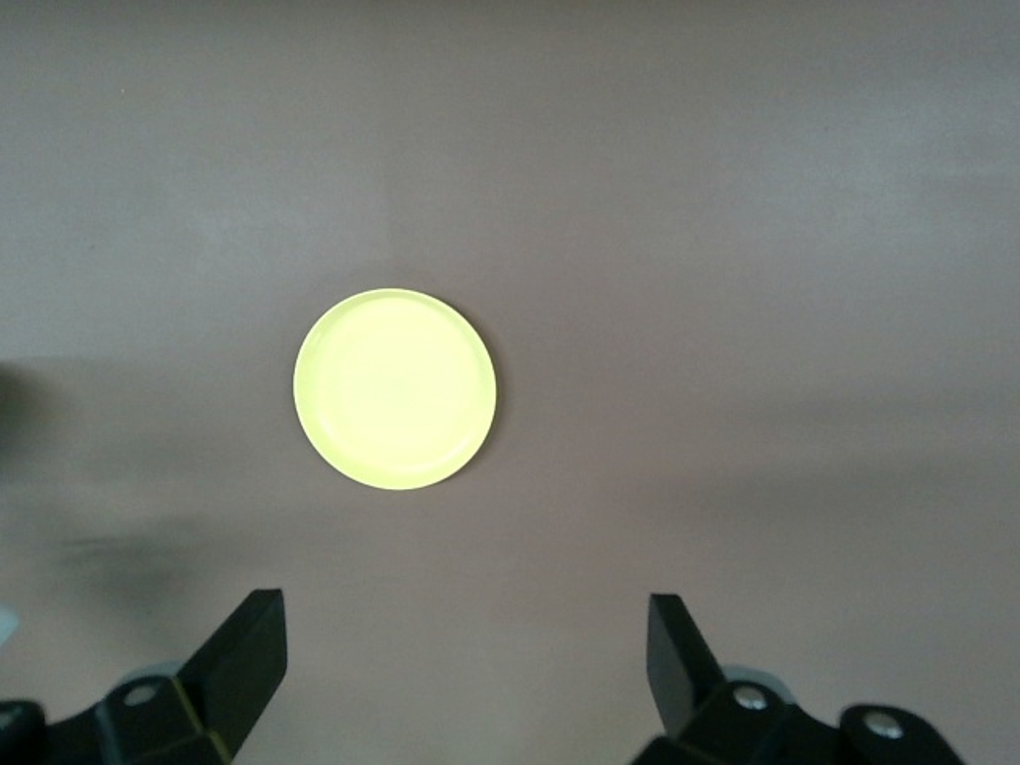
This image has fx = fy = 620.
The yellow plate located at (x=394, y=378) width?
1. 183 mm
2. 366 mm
1. 183 mm
